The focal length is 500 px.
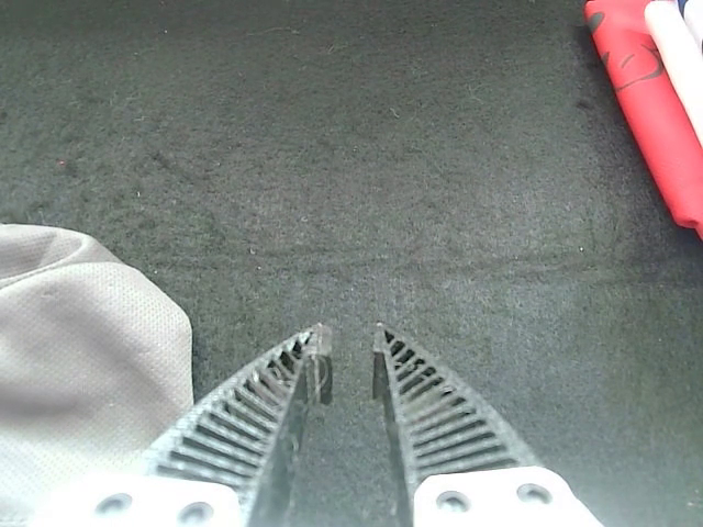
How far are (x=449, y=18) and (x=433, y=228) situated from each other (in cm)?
13.0

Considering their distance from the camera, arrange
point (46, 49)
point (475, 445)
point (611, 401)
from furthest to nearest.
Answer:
point (46, 49) > point (611, 401) > point (475, 445)

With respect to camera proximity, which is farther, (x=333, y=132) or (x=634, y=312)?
(x=333, y=132)

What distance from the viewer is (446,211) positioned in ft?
0.66

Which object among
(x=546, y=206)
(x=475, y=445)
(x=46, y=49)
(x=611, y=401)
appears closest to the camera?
(x=475, y=445)

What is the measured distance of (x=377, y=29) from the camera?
0.26 m

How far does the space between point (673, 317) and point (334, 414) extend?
0.400ft

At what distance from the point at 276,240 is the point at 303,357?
9.1 cm

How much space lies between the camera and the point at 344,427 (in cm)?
16.2

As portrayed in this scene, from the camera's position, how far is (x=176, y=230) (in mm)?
205

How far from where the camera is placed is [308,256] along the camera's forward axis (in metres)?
0.20

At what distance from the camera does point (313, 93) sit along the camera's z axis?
0.24 m

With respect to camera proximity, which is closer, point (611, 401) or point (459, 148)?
point (611, 401)

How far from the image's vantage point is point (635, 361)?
16.7cm

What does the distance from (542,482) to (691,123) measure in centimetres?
17.1

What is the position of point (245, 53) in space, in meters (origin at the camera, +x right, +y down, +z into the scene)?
(-0.052, -0.104, 0.256)

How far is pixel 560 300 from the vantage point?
0.588 feet

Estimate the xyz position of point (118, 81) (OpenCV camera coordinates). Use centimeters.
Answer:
(-11.4, -8.8, 25.1)

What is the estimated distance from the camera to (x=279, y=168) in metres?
0.22

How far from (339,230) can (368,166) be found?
3.4cm

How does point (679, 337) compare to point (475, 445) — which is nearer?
point (475, 445)

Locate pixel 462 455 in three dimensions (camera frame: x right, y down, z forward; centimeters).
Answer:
(2.0, 3.4, 8.6)

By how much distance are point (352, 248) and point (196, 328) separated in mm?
66
